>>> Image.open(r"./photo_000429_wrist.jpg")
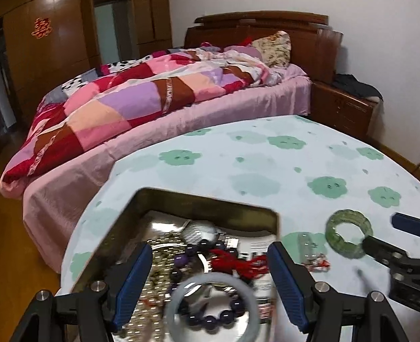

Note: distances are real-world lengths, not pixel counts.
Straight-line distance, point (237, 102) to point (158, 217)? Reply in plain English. 91.2 centimetres
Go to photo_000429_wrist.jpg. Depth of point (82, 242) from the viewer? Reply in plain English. About 19.9 centimetres.
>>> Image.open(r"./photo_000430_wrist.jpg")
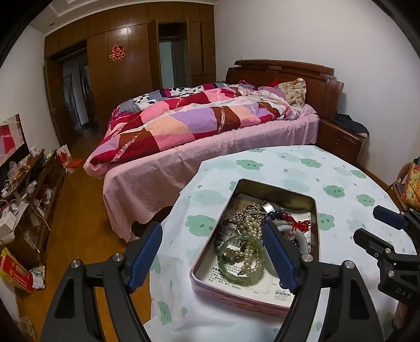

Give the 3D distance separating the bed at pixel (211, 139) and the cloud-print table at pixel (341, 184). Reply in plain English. It comes to 70.2 centimetres.
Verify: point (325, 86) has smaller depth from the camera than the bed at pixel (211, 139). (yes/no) No
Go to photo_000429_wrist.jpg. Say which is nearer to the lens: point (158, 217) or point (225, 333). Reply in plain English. It's point (225, 333).
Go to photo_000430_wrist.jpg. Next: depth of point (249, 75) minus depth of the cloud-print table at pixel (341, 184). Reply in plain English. 173.2 centimetres more distance.
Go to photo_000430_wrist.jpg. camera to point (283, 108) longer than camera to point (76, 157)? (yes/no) No
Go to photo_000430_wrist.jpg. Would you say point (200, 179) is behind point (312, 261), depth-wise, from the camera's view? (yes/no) Yes
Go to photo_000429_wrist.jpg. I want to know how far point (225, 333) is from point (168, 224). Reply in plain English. 13.0 centimetres
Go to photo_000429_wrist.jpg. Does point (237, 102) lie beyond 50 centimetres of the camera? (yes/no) Yes
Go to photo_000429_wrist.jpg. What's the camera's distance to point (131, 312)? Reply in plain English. Estimated at 6.8 centimetres.
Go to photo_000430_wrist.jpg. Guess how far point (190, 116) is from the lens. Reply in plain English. About 86.8 centimetres.
